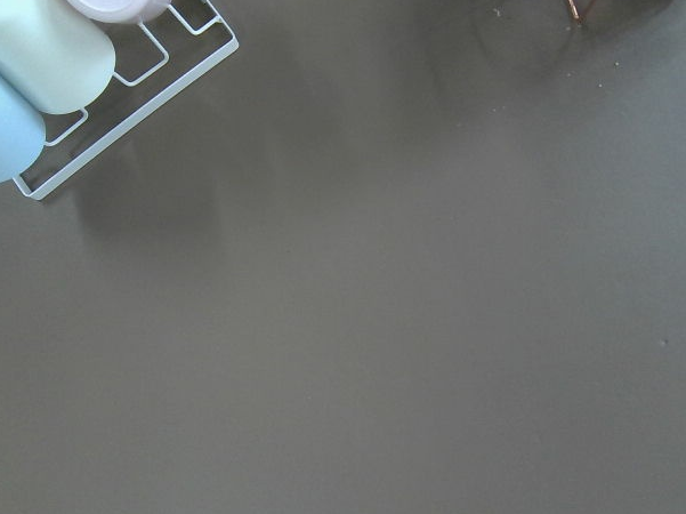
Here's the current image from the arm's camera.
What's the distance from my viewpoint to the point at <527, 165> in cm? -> 43.4 cm.
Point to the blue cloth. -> I don't see any blue cloth in this image.
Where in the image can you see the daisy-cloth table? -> I can't find the daisy-cloth table in this picture.
